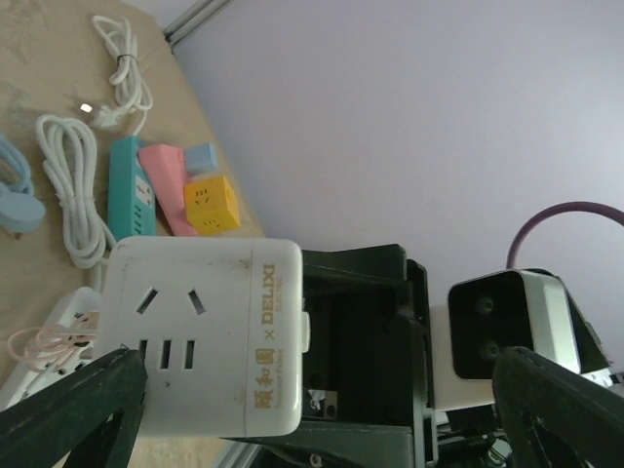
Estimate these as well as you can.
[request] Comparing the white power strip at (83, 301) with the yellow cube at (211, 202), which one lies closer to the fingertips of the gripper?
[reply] the white power strip
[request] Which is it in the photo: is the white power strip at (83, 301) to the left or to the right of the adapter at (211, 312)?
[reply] left
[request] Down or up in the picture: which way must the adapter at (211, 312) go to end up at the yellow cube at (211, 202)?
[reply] up
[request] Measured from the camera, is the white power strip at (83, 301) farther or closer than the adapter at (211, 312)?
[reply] farther
